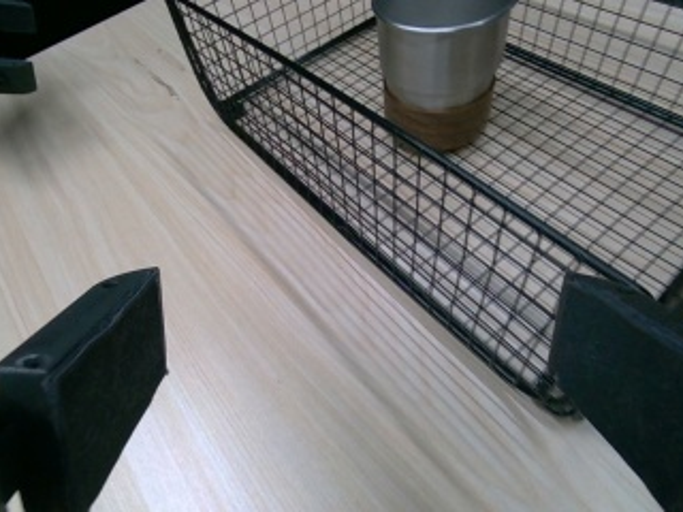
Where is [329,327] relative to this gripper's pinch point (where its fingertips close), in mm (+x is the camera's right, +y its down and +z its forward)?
(-8, 29, 134)

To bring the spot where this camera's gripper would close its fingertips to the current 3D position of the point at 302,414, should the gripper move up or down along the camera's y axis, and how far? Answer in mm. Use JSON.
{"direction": "down", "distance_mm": 68}

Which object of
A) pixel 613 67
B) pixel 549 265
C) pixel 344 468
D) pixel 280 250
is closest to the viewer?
pixel 344 468

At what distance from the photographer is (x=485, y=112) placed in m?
0.295

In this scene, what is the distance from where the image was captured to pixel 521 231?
0.878ft

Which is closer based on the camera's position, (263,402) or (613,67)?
(263,402)

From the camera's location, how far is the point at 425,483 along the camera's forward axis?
0.651ft

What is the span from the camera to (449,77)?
257 millimetres

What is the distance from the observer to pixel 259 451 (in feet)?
0.697

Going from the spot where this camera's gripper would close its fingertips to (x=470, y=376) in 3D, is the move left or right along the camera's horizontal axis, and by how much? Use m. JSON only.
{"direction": "right", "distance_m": 0.059}

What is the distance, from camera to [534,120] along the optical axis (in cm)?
31.7

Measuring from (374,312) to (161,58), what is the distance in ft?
1.125

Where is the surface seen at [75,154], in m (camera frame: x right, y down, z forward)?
(-0.216, -0.083, 0.361)

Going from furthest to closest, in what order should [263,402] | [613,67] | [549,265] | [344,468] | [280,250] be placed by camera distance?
1. [613,67]
2. [280,250]
3. [549,265]
4. [263,402]
5. [344,468]

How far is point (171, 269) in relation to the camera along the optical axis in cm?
28.1

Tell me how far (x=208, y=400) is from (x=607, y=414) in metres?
0.192

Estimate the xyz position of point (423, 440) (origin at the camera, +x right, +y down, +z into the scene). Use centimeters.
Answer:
(3.6, 8.2, 20.9)

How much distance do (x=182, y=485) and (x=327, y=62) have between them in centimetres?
32.6

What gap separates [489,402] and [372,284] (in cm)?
8.4

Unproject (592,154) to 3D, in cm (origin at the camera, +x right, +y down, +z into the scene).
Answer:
(15.3, -6.2, 29.3)

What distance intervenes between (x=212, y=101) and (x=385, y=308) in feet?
0.724

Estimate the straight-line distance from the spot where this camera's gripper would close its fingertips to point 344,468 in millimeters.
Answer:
126

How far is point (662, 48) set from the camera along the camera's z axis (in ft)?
1.117

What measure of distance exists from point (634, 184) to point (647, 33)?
0.507 ft

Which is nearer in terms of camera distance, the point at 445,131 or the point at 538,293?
the point at 538,293

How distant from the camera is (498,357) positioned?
0.720 feet
